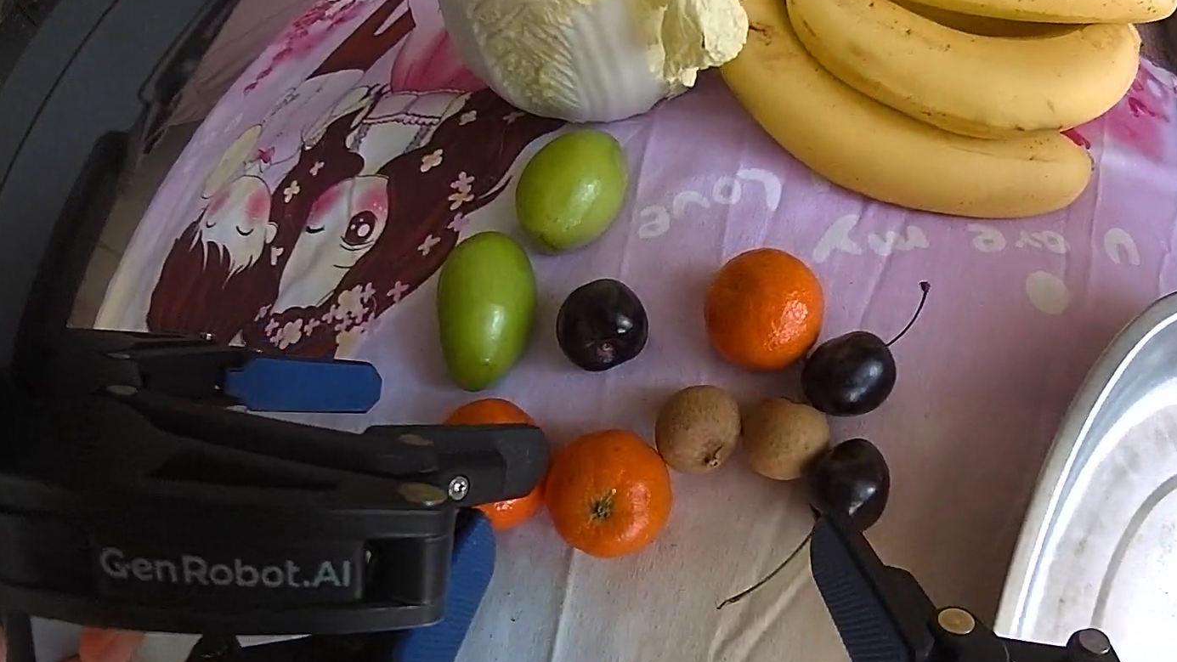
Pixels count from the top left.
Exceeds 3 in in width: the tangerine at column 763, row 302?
nope

